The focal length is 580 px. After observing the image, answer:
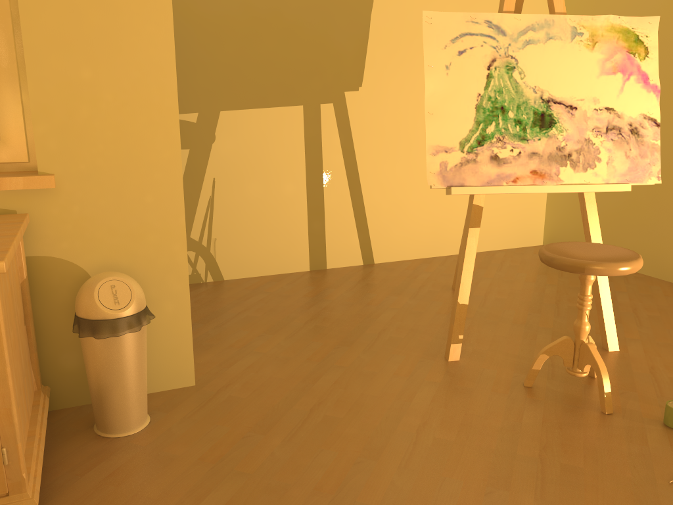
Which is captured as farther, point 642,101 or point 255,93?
point 255,93

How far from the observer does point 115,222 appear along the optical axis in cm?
203

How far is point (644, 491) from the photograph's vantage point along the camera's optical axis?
165 centimetres

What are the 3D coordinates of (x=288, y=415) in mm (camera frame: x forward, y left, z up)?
(2056, 168, -574)

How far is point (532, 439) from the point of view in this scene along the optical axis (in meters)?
1.91

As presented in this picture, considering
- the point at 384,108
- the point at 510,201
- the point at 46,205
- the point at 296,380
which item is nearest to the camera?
the point at 46,205

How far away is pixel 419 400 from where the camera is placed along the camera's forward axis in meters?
2.16

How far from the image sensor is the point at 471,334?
280 cm

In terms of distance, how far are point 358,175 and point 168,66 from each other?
80.7 inches

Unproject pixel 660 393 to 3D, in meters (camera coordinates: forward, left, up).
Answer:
(2.22, -1.23, -0.54)

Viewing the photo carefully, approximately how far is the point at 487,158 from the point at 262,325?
4.41 ft

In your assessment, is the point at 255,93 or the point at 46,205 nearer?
the point at 46,205

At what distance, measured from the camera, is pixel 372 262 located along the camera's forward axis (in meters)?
4.09

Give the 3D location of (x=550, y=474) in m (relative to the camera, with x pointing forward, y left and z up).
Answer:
(1.72, -0.63, -0.66)

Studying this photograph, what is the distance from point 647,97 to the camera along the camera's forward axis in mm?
2517

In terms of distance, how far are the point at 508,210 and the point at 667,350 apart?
6.60 feet

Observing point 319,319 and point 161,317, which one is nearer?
point 161,317

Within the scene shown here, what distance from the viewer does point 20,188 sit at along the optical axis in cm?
185

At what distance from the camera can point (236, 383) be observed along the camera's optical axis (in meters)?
2.30

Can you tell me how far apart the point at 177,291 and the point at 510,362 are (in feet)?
4.64

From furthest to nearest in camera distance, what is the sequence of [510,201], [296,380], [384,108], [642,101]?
[510,201] → [384,108] → [642,101] → [296,380]

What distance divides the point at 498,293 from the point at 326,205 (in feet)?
4.05

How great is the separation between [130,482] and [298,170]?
2391 millimetres
